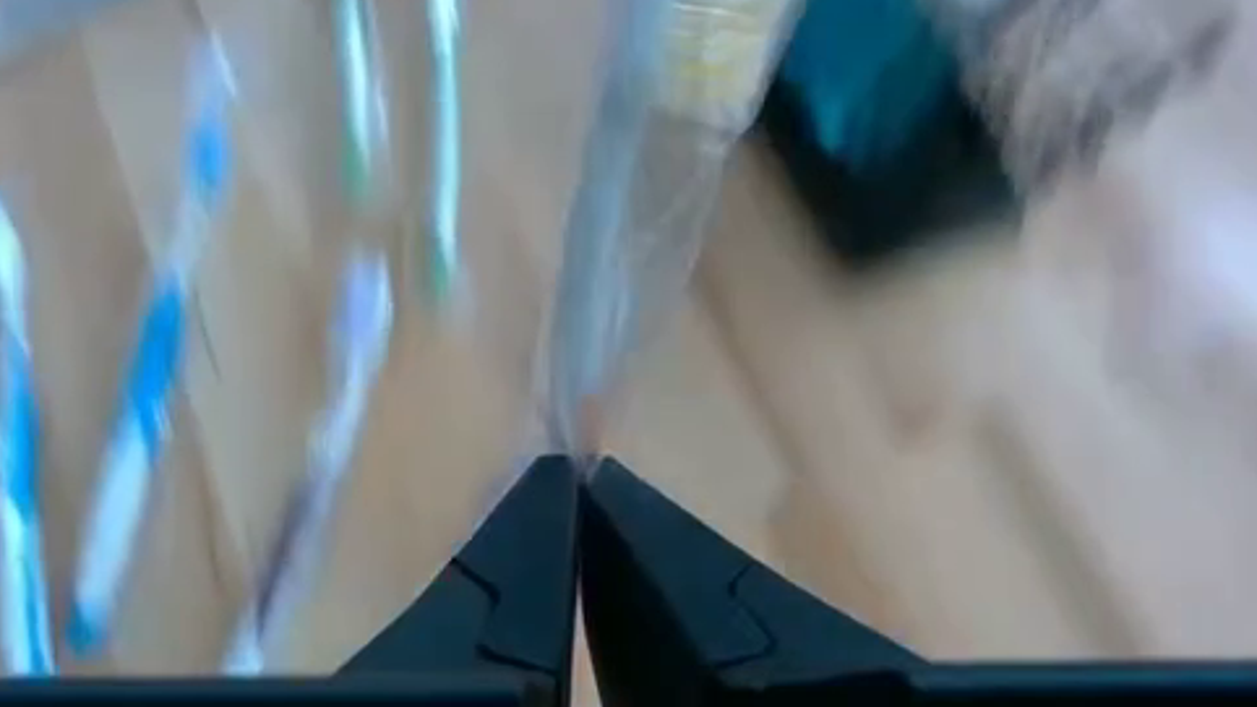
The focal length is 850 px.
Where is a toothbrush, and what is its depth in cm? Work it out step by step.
Location: (157, 353)
Edge pixels: (86, 652), (225, 57)
Size in the image = √((225 − 86)² + (652 − 57)²) = 611 px
Actual size ≈ 22.2 cm
Distance from the camera = focal length × actual size ÷ size in the image = 850 × 22.2 ÷ 611 = 30.9 cm
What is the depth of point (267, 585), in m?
0.280
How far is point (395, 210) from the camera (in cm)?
31.9
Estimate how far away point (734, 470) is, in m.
0.304
